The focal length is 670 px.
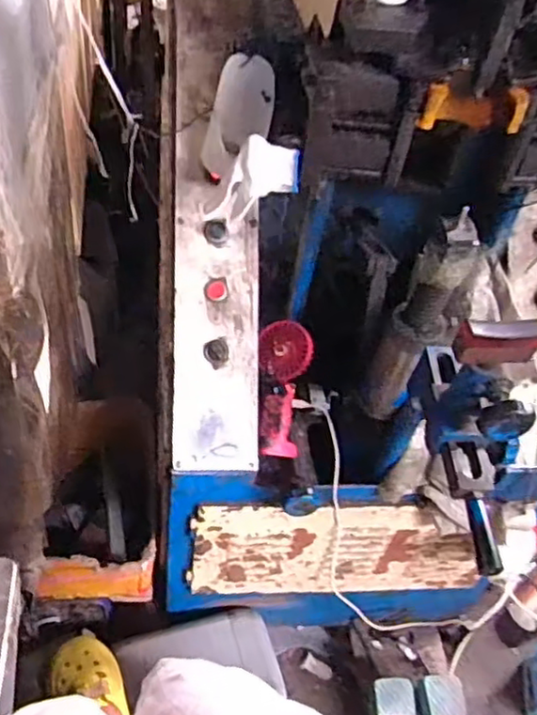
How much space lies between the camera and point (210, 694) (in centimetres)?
64.2

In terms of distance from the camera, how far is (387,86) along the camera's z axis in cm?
76.5

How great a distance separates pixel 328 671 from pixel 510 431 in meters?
0.923

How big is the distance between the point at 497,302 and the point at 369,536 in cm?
44.5

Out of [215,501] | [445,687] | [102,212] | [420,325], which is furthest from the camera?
[102,212]

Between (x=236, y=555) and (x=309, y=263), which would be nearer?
(x=309, y=263)

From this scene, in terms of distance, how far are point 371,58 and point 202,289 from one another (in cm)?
39.4

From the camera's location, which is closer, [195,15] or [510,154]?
[510,154]

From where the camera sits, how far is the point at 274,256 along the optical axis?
1241 millimetres

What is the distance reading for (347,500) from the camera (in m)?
1.072

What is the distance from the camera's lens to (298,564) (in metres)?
1.202

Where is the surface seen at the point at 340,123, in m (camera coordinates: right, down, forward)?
(0.081, -0.267, 0.792)

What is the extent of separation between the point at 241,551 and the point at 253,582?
13.7 centimetres

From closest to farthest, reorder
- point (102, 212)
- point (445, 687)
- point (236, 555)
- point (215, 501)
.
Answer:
point (215, 501), point (236, 555), point (445, 687), point (102, 212)

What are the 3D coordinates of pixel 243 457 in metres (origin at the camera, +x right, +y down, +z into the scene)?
(-0.040, 0.152, 0.993)

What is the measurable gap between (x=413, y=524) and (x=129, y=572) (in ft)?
1.635

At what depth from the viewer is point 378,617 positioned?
1420mm

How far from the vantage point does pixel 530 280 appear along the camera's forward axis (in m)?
1.102

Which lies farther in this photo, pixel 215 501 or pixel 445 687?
pixel 445 687

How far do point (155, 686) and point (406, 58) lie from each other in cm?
72.1

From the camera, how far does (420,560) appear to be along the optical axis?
1.249 meters

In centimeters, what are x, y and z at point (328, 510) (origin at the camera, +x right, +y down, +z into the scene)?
(9.6, 25.2, 108.2)

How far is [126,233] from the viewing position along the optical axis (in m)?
2.025
